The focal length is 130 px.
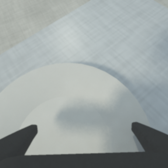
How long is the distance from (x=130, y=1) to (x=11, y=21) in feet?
0.590

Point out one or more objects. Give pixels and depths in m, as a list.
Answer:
- plate (65,112): 0.125 m

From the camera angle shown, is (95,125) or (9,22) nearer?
(95,125)

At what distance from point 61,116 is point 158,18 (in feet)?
0.575

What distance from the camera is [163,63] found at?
14.1 centimetres

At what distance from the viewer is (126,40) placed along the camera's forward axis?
6.26 inches

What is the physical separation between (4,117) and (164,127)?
0.147m

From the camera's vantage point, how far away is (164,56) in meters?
0.145

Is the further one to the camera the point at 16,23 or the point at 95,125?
the point at 16,23

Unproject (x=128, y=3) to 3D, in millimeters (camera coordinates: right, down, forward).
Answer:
(65, -117, 186)

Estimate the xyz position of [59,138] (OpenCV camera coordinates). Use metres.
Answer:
(-0.022, 0.049, 0.116)

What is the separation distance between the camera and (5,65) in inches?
6.32

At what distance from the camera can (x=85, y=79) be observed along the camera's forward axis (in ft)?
0.422

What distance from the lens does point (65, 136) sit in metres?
0.116

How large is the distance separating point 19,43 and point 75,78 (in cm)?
10.1

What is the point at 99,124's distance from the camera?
0.386ft

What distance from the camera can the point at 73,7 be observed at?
19.4 cm
